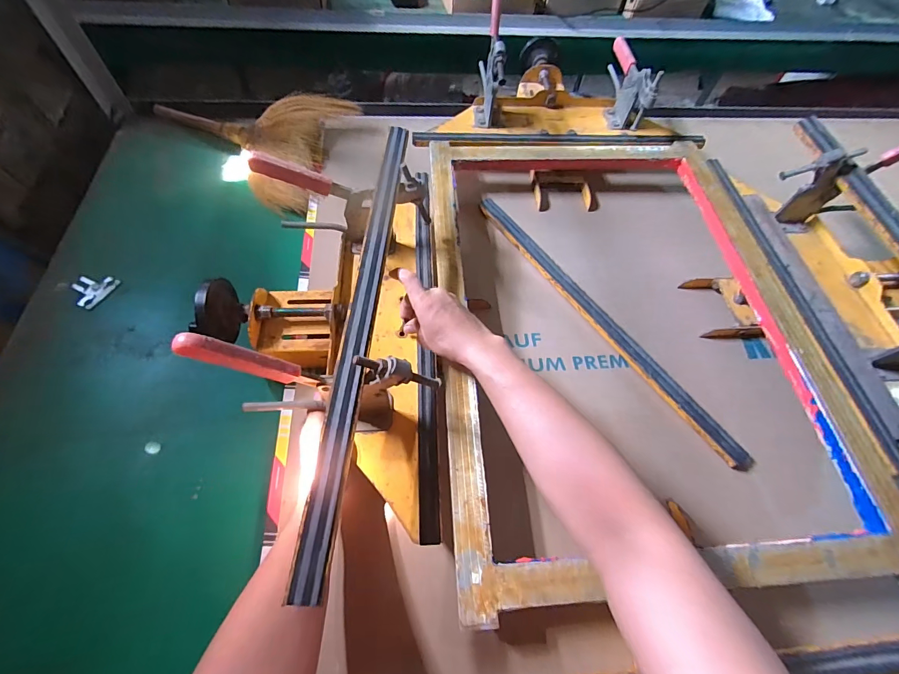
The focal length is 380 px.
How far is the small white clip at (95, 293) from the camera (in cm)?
64.2
